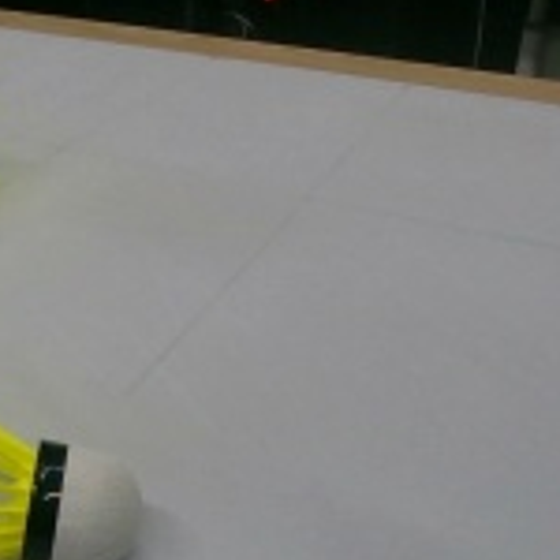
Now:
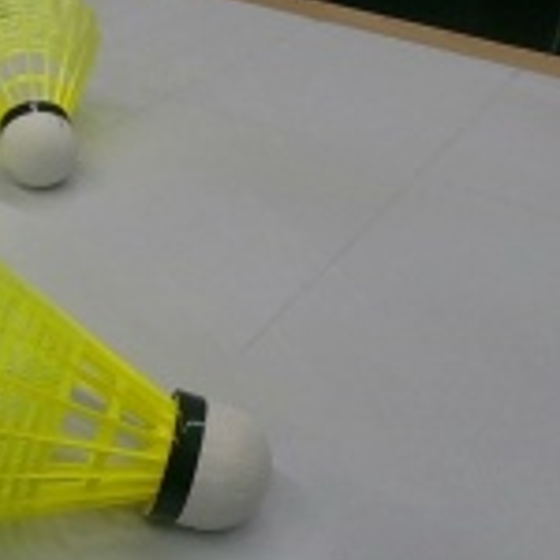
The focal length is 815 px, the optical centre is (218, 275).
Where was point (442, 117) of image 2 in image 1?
[333, 139]
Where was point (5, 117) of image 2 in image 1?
out of view
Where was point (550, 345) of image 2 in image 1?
[432, 351]
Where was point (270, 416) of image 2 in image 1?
[154, 454]
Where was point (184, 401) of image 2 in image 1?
[45, 450]
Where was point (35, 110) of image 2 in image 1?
out of view
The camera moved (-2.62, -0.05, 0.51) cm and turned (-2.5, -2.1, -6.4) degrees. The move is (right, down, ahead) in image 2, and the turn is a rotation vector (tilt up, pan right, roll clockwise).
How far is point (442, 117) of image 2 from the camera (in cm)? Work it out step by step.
Match in image 1: (333, 139)
Lens distortion: small
With the camera's turn undone = (333, 139) rotated by (2.5, 2.1, 6.4) degrees = (381, 117)
Shift in x = 381 - 442 = -61 px
Pixels from centre = 381 - 218 = 163 px
Depth = (focal length * move right - pixels from centre * move ahead) / shift = (815 * (-2.62) - 163 * 0.51) / (-61) = (-2135.3 - 83.13) / (-61) = -2218.43 / (-61) = 36.4 cm
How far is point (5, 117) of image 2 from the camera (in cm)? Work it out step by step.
Match in image 1: out of view, so can't triangulate
Estimated depth ~ 28.4 cm
